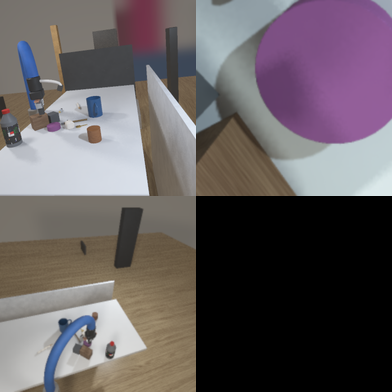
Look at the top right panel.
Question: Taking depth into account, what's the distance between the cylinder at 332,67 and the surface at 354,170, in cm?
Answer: 6.8

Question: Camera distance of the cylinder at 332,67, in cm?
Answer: 17.4

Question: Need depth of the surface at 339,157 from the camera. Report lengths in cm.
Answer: 21.6

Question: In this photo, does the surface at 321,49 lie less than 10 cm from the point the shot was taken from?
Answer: no

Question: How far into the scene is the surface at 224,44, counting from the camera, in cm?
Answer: 20.4

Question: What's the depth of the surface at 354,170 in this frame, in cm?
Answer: 21.7

